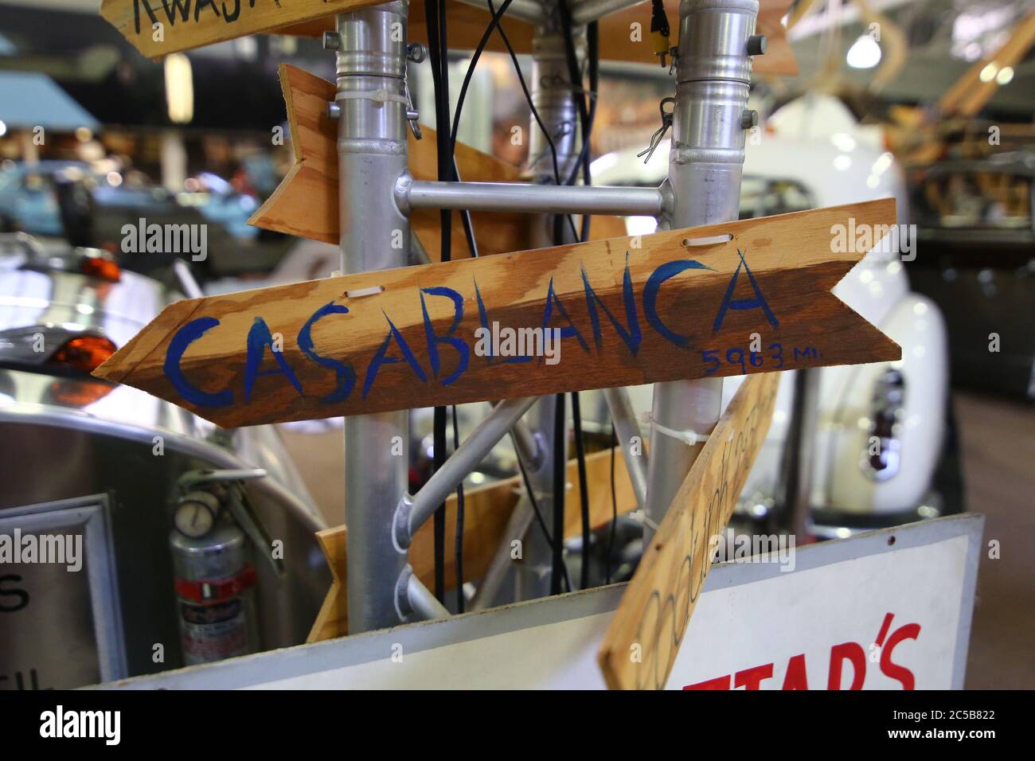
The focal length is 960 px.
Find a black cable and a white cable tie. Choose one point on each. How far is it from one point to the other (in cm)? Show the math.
Black cable: at (558, 491), depth ~ 88.5 cm
White cable tie: at (372, 96), depth ~ 63.9 cm
Gap in the image plane ~ 32.2 cm
Depth gap = 88.5 - 63.9 = 24.6 cm
Distance = sqrt(gap in the image plane**2 + depth gap**2) = sqrt(32.2**2 + 24.6**2) = 40.5 cm
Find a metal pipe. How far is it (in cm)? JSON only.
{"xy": [544, 235], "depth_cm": 83.3}
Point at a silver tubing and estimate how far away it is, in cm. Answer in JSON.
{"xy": [529, 197], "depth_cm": 66.6}
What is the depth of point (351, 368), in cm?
63.5
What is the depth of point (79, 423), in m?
0.830
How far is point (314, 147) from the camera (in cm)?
65.3
